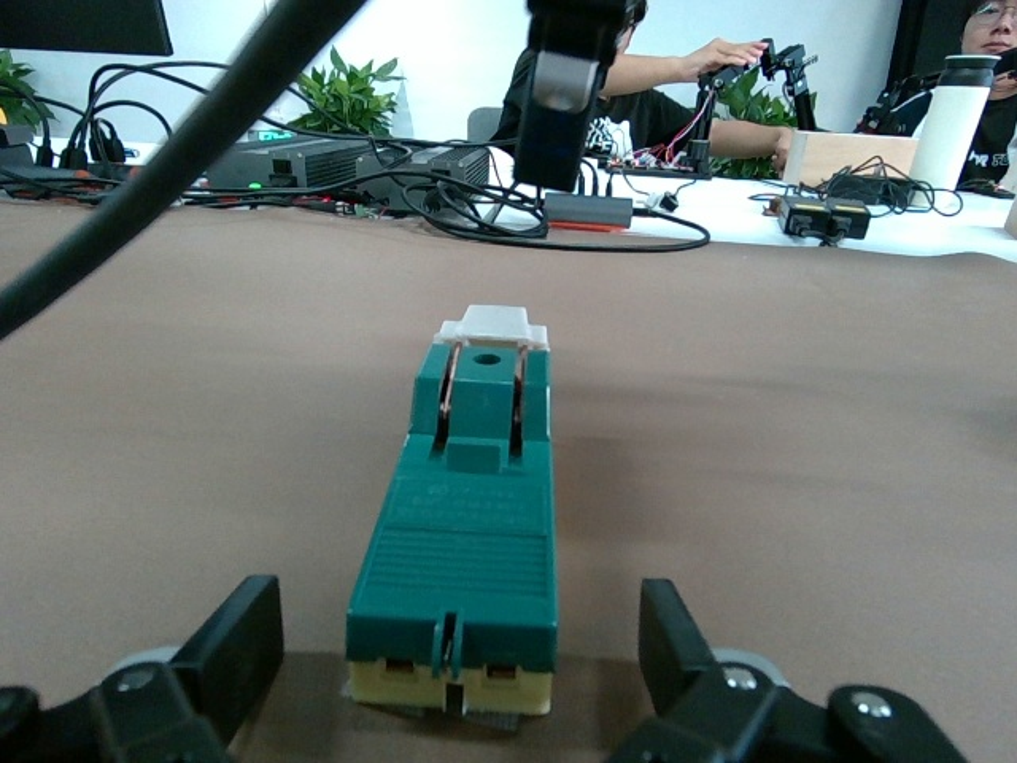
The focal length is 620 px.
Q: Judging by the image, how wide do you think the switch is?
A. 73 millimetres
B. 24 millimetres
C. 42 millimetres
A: C
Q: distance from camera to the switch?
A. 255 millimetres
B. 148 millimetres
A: B
